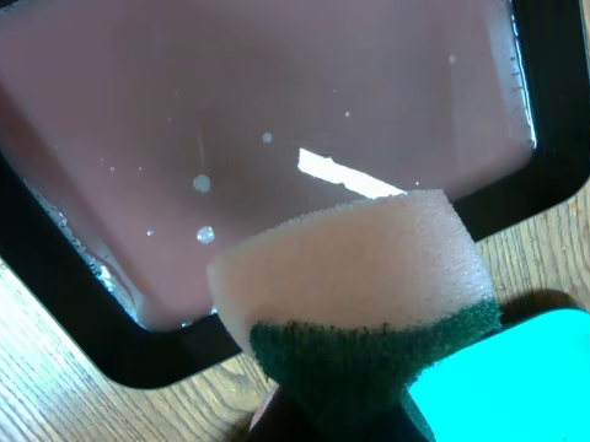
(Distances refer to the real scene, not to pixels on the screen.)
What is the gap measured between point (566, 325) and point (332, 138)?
0.217 metres

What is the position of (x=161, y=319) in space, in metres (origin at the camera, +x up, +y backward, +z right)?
(-0.057, -0.236, -0.075)

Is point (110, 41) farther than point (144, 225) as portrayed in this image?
No

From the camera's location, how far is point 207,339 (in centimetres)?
22.5

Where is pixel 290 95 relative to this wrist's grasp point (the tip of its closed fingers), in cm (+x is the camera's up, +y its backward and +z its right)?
(9.6, -10.3, -1.0)

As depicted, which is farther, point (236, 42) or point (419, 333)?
point (236, 42)

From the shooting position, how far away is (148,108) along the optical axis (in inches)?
7.66

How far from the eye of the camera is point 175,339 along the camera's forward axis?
0.771ft

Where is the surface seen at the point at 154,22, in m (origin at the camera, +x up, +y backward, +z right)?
(0.088, -0.182, -0.062)

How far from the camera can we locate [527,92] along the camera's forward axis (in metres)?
0.206

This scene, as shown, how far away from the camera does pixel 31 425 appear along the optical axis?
0.847ft

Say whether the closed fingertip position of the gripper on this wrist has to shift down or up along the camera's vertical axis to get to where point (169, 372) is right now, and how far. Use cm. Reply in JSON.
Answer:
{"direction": "down", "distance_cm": 4.4}

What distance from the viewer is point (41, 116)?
0.192 meters

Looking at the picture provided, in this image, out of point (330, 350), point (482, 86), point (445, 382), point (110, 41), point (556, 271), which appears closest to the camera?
point (330, 350)

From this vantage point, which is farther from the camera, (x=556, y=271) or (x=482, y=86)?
(x=556, y=271)

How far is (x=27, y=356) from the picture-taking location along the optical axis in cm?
24.1

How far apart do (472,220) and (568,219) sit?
90mm

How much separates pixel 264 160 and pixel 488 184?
0.425ft

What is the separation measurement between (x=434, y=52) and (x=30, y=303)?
253 mm

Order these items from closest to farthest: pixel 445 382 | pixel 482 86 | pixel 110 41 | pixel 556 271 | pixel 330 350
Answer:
pixel 330 350 → pixel 110 41 → pixel 482 86 → pixel 556 271 → pixel 445 382

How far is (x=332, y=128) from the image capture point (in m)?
0.206

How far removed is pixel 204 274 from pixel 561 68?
0.696 ft

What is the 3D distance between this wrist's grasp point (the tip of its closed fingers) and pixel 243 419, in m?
0.210

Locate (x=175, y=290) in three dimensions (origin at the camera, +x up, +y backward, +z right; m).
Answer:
(-0.039, -0.230, -0.066)

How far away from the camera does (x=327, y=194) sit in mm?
218

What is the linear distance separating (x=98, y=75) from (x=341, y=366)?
0.179 metres

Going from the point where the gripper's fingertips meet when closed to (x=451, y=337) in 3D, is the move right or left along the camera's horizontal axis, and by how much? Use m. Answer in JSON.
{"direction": "right", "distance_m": 0.020}
